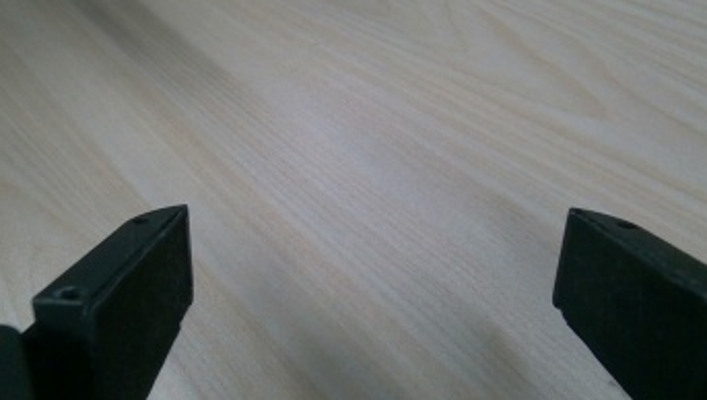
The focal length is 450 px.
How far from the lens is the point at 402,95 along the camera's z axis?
169 millimetres

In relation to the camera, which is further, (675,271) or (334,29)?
(334,29)

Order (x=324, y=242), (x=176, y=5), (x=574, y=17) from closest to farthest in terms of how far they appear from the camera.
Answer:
(x=324, y=242)
(x=574, y=17)
(x=176, y=5)

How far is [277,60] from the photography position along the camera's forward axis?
183 millimetres

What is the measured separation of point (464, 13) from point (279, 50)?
80mm

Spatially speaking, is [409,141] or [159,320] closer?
[159,320]

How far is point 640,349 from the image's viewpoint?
0.07 metres

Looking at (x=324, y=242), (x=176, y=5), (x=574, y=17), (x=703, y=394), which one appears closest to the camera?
(x=703, y=394)

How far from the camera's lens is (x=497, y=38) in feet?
0.60

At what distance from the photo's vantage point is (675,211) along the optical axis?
140 millimetres

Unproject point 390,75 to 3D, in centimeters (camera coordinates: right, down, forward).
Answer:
(1.4, -4.9, 17.5)

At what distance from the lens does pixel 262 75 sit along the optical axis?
0.18 m

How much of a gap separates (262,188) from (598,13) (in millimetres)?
152

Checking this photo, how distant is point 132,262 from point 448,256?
0.09 metres

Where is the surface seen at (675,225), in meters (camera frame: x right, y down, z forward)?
(0.096, 0.008, 0.138)

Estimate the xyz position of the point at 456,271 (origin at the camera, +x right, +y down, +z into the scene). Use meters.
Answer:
(0.030, 0.021, 0.134)

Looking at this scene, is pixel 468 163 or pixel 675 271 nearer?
pixel 675 271

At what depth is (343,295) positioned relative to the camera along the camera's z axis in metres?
0.13

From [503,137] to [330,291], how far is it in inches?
3.15

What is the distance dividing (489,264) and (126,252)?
10.1cm

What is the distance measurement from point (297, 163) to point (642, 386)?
0.11m

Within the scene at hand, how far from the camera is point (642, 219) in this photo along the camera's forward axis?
5.50 inches

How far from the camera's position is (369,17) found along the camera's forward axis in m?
0.19
